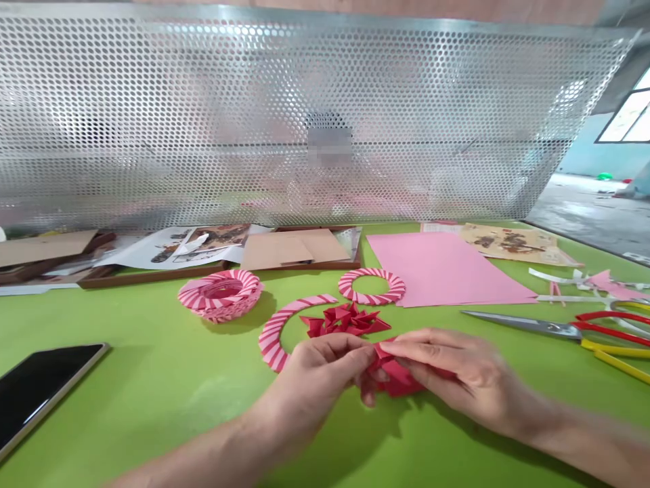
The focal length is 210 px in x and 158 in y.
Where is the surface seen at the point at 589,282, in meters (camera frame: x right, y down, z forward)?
(0.443, 0.087, 0.319)

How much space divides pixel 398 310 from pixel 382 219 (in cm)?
39.7

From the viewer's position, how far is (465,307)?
0.294 metres

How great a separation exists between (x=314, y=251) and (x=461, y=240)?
1.149 ft

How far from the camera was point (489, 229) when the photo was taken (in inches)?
21.08

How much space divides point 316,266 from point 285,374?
240mm

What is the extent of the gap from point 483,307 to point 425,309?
86mm

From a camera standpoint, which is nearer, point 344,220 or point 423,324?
point 423,324

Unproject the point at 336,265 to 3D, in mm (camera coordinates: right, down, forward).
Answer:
(23, 53, 392)

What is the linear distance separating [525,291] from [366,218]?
0.425 m

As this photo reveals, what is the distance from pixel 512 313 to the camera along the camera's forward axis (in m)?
0.277

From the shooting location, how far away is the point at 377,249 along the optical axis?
1.548 feet

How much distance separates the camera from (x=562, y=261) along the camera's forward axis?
0.368 m

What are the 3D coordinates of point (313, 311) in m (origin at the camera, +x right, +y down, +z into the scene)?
(-0.014, 0.127, 0.306)

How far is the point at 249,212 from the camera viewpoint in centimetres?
71.3

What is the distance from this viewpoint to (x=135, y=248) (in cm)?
52.4

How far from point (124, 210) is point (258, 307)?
2.642 ft

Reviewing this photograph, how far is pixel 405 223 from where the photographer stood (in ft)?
1.987

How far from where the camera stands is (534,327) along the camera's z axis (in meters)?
0.243

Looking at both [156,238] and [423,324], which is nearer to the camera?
[423,324]
